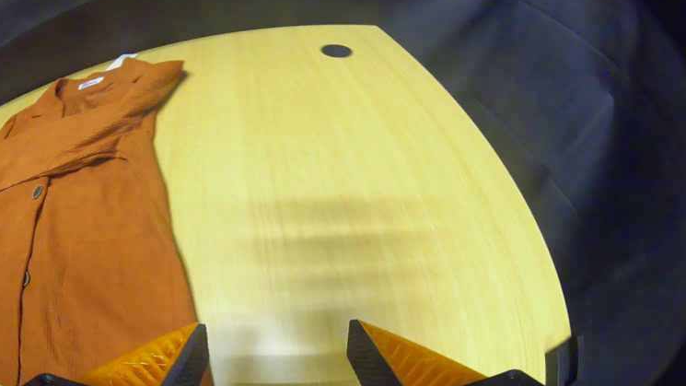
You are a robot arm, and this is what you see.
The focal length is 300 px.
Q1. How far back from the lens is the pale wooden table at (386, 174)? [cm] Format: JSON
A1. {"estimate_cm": 33.2}

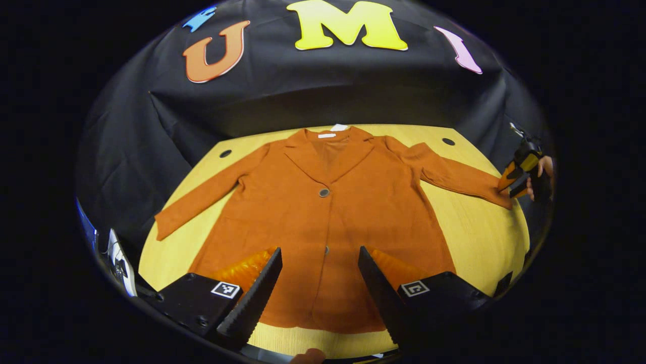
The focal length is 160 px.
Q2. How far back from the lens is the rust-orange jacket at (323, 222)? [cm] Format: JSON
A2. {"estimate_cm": 26.4}

